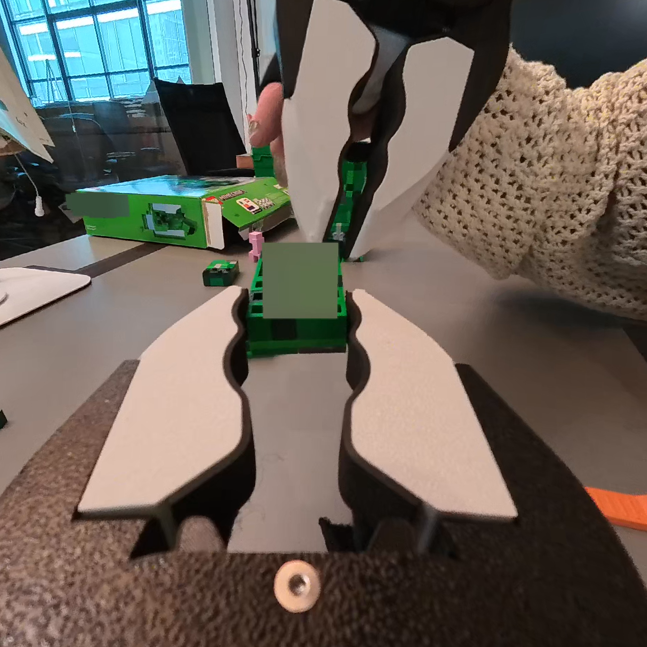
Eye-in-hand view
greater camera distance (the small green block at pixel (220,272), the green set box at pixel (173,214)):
green set box
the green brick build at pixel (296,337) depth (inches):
5
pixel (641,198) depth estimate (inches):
11
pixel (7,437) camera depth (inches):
9
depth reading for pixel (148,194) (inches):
22
